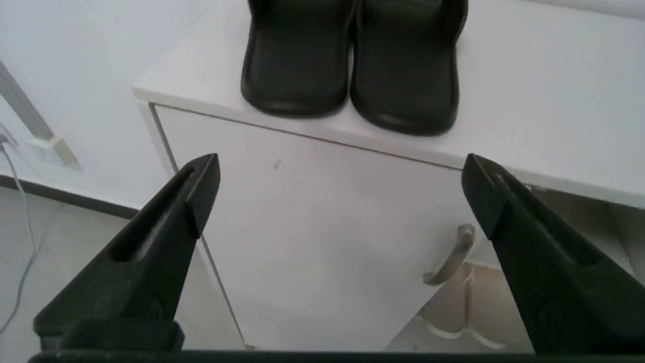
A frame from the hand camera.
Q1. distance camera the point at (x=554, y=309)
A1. 0.077 meters

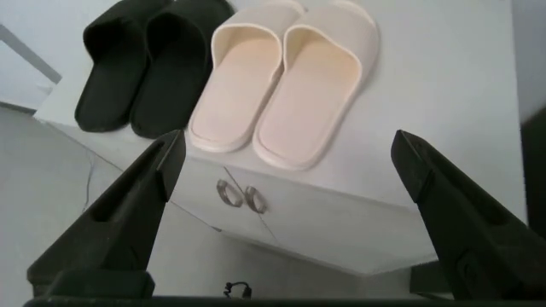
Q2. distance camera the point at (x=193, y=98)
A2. 0.394 meters

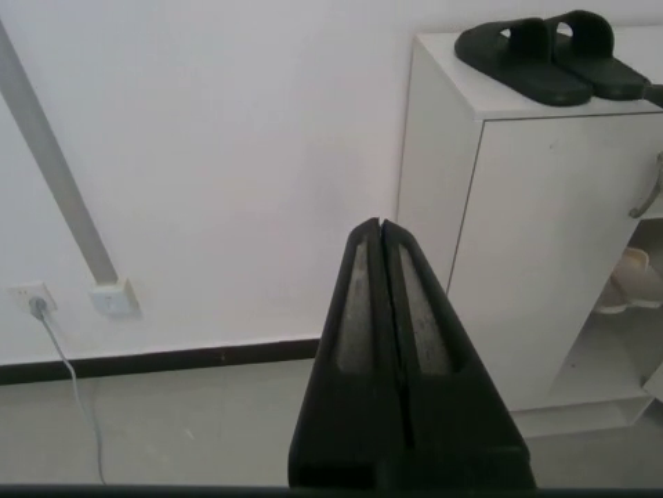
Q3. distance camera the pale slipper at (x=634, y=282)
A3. 0.727 meters

